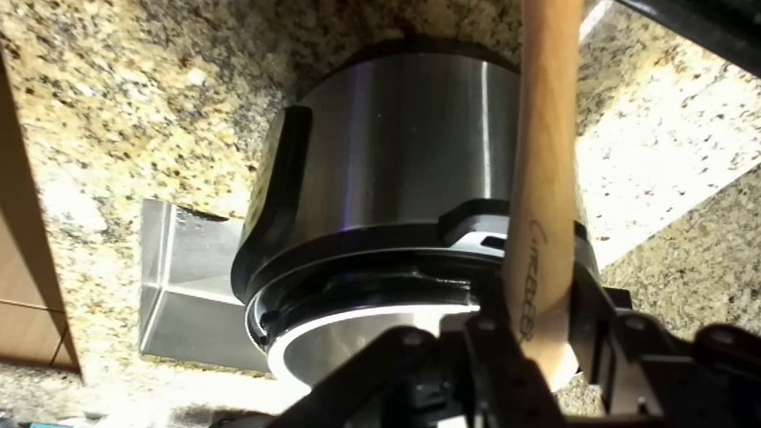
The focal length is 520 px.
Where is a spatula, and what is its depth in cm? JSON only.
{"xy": [547, 182], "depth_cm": 15.7}
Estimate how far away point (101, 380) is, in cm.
99.9
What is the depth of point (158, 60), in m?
0.384
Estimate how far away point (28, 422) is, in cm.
125.0
